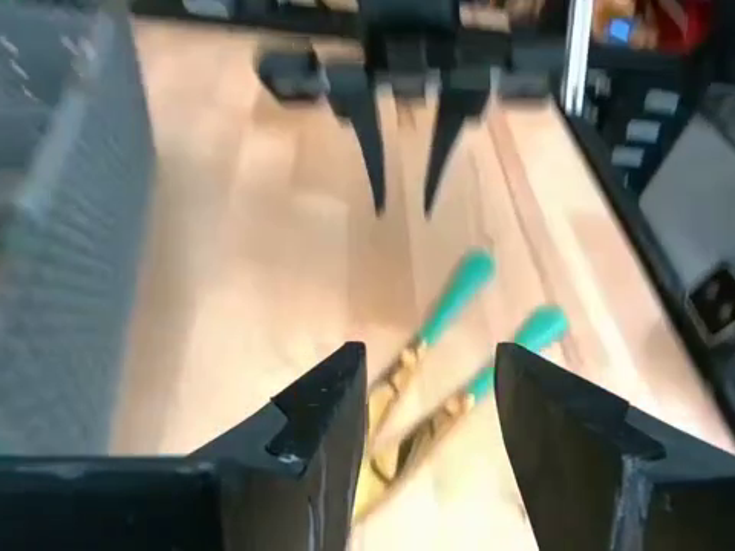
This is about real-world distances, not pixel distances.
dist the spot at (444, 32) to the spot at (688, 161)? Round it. 86 inches.
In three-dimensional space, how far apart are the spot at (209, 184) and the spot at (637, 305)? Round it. 14 inches.
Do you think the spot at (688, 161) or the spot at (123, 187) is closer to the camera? The spot at (123, 187).
